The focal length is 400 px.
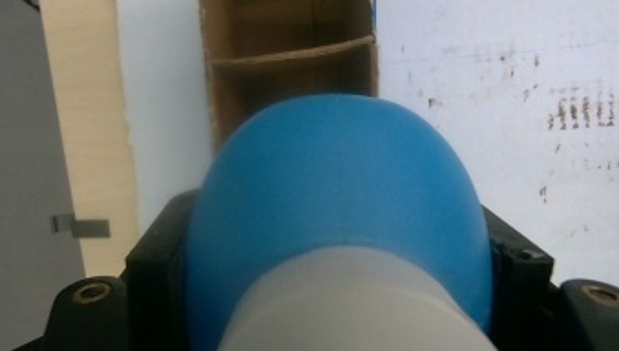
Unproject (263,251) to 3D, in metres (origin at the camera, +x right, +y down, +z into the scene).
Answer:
(-0.008, 0.013, 0.066)

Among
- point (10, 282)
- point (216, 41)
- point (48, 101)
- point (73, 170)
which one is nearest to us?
point (216, 41)

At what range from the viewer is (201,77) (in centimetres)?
38.5

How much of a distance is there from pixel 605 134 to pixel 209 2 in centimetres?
38.7

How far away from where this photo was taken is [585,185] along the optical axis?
409 mm

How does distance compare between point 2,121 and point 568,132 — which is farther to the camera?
point 2,121

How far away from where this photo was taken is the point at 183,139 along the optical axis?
393mm

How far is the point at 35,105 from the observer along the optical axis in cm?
101.7

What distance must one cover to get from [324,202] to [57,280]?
1.298 metres

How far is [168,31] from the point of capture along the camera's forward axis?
379mm

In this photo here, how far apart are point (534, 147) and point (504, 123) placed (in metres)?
0.038

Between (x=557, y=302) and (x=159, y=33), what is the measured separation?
396 millimetres

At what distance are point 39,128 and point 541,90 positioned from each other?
1.148 meters

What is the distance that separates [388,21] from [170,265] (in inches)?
14.30

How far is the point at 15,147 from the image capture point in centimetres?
102.8

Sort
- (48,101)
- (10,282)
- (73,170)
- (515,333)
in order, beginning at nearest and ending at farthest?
1. (515,333)
2. (73,170)
3. (48,101)
4. (10,282)

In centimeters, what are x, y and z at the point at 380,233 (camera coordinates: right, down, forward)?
(1.2, 1.0, 6.7)

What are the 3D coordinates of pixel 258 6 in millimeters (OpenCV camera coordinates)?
(-48, -157, 370)

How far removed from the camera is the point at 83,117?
400mm

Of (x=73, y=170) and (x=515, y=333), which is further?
(x=73, y=170)

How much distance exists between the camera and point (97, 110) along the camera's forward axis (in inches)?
15.70

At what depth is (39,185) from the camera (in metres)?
1.044
